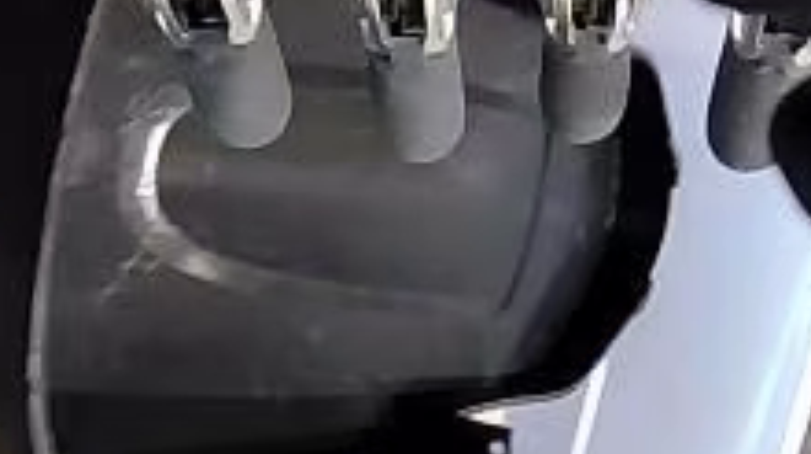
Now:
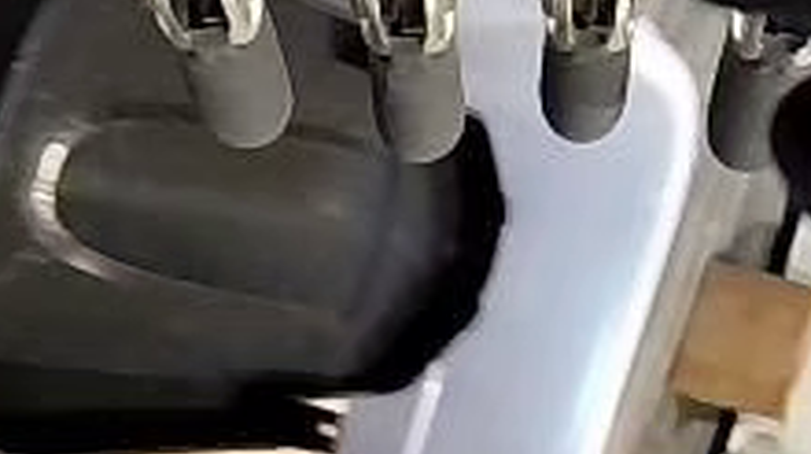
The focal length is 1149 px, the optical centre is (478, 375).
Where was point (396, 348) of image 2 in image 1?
[562, 340]
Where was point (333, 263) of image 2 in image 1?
[483, 247]
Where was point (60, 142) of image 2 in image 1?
[159, 121]
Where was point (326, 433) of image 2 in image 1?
out of view
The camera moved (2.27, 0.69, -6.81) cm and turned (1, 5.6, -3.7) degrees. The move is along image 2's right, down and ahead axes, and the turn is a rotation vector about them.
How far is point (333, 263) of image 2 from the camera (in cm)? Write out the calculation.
Match in image 1: (483, 247)
Lens distortion: small
Without the rotation = (483, 247) rotated by (-1, -5.6, 3.7) degrees = (378, 264)
Disparity in x = 378 - 333 = 45 px
Pixels from centre = 378 - 478 = -100 px
Depth = (focal length * move right - pixels from centre * move ahead) / disparity = (1149 * 2.27 - (-100) * (-6.81)) / 45 = (2608.23 - 681) / 45 = 1927.23 / 45 = 42.8 cm
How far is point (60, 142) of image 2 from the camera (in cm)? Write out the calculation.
Match in image 1: (159, 121)
Lens distortion: small
Without the rotation = (159, 121) rotated by (-1, -5.6, 3.7) degrees = (53, 110)
Disparity in y = 110 - 142 = -32 px
Pixels from centre = 110 - 375 = -265 px
Depth = (focal length * move down - pixels from centre * move ahead) / disparity = (1149 * 0.69 - (-265) * (-6.81)) / (-32) = (792.81 - 1804.65) / (-32) = -1011.84 / (-32) = 31.6 cm
